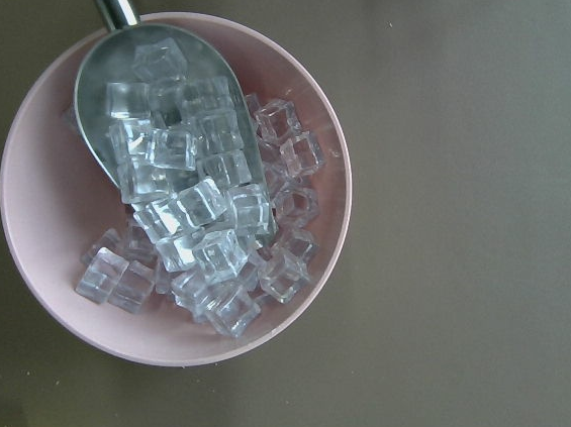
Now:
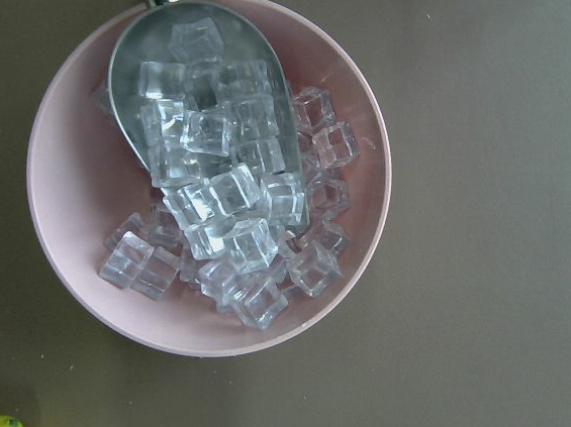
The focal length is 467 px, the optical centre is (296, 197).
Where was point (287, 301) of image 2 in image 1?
[260, 308]
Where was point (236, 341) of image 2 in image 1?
[211, 350]
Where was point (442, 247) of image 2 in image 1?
[414, 249]
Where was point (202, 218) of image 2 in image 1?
[171, 232]
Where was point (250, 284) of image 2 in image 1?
[223, 293]
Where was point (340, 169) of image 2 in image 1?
[309, 177]
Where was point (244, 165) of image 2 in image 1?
[209, 178]
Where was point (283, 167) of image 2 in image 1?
[249, 178]
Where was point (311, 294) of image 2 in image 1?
[282, 300]
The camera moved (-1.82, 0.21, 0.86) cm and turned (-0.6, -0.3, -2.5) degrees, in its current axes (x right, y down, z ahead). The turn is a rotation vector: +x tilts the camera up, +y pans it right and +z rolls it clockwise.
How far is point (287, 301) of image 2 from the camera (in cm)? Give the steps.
In image 1: (260, 308)
Lens distortion: small
With the camera's turn undone = (260, 308) rotated by (0.6, 0.3, 2.5) degrees = (258, 301)
Parallax in x = 258 - 287 = -29 px
Pixels from centre = 258 - 296 = -38 px
Depth = (focal length · move right - pixels from centre · move ahead) / parallax = (467 · (-1.82) - (-38) · 0.86) / (-29) = (-849.94 - (-32.68)) / (-29) = -817.26 / (-29) = 28.2 cm
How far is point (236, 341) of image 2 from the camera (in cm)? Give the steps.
In image 1: (211, 350)
Lens distortion: small
With the camera's turn undone = (211, 350) rotated by (0.6, 0.3, 2.5) degrees = (207, 341)
Parallax in x = 207 - 236 = -29 px
Pixels from centre = 207 - 296 = -89 px
Depth = (focal length · move right - pixels from centre · move ahead) / parallax = (467 · (-1.82) - (-89) · 0.86) / (-29) = (-849.94 - (-76.54)) / (-29) = -773.4 / (-29) = 26.7 cm
